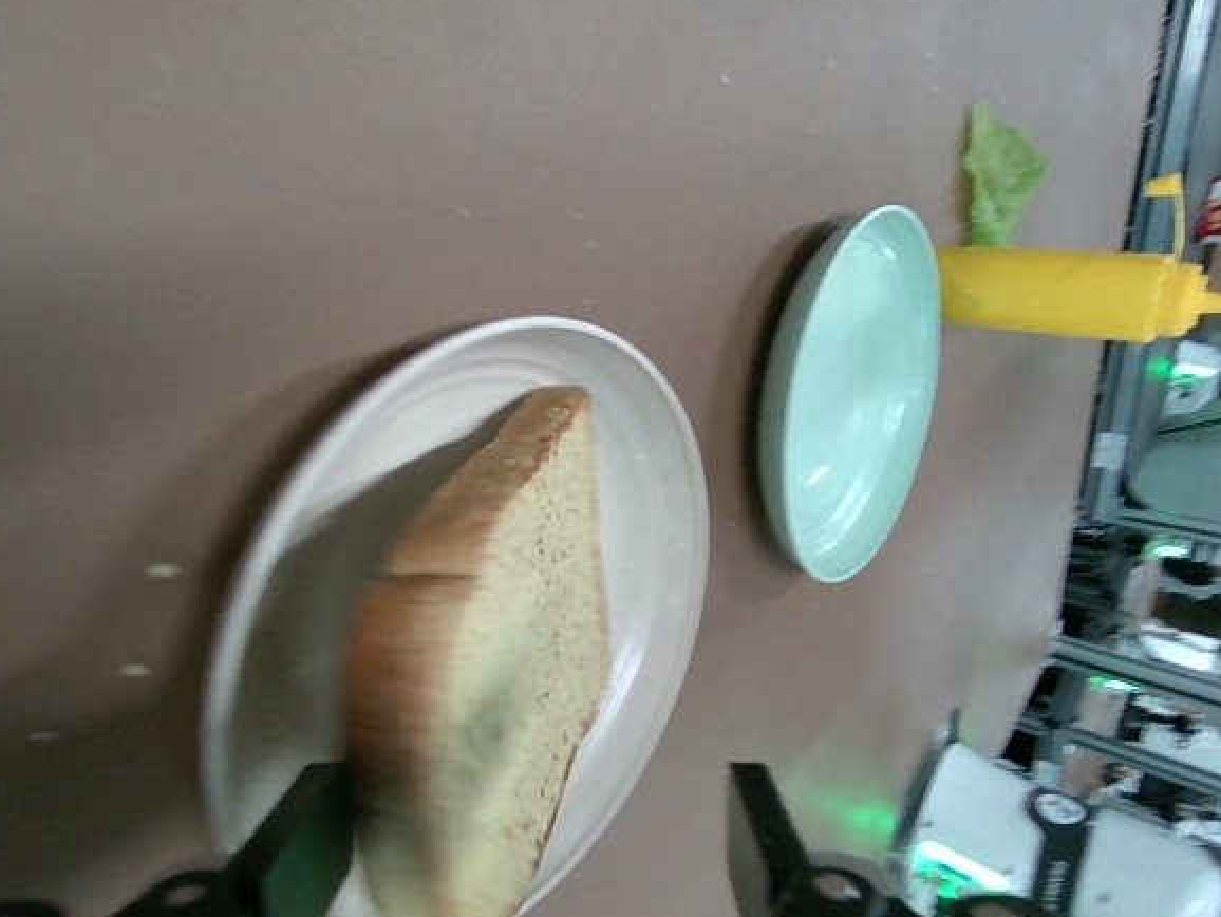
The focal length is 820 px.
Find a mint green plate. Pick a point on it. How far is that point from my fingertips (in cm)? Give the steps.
Where the fingertips would meet: pixel (538, 793), depth ≈ 16.4 cm
Mint green plate: pixel (856, 394), depth ≈ 47.2 cm
Forward = object depth - fingertip depth = 47.2 - 16.4 = 30.8 cm
Right of the fingertips ≈ 16.4 cm
Down from the fingertips ≈ -11.4 cm
Distance = √(forward² + right² + down²) = √(30.8² + 16.4² + (-11.4)²) = 36.7 cm
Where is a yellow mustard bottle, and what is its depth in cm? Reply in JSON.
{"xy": [1061, 290], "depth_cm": 47.5}
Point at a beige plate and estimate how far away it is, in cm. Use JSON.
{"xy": [653, 465], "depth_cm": 30.9}
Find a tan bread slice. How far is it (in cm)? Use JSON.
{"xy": [478, 708], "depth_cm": 18.5}
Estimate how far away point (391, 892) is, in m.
0.18
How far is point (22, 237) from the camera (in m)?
0.15
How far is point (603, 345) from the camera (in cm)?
26.2
